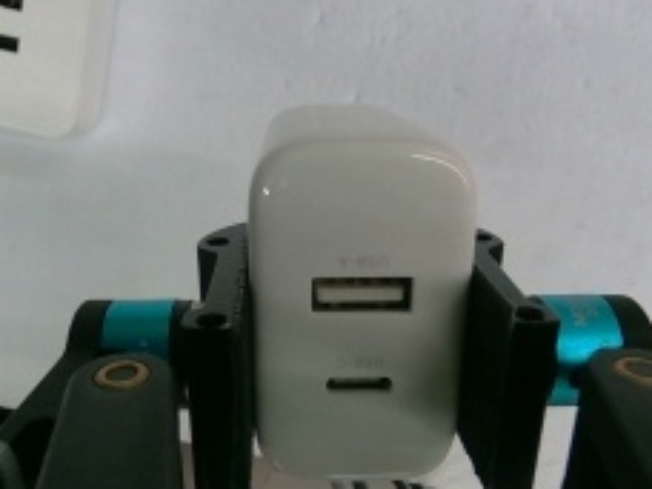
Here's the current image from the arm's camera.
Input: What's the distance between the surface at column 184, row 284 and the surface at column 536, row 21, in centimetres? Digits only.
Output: 17.7
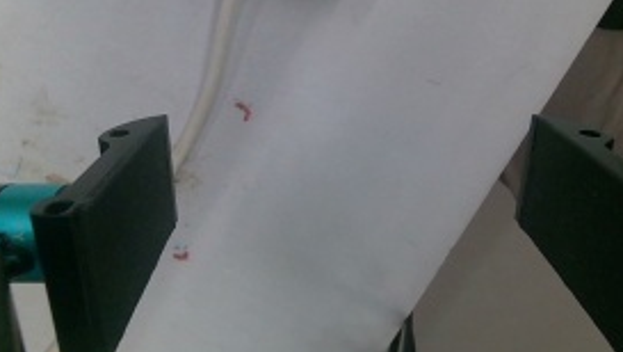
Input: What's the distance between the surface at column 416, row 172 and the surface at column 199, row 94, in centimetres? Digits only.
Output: 12.6
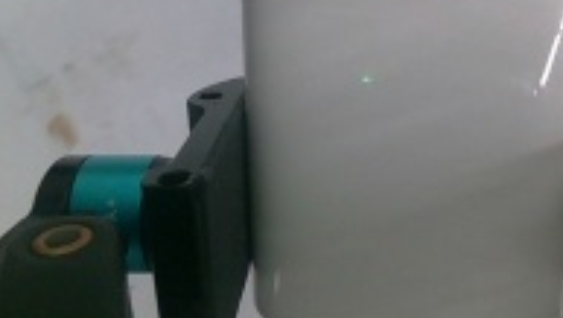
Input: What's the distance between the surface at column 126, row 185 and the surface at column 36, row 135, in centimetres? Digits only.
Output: 22.8
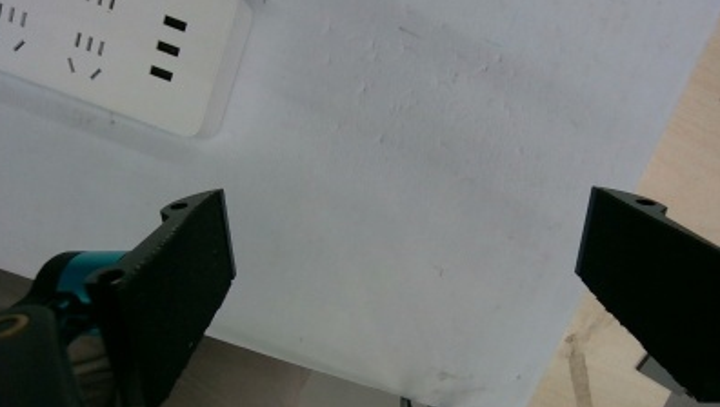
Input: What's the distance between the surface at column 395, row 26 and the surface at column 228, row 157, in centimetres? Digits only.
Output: 13.4
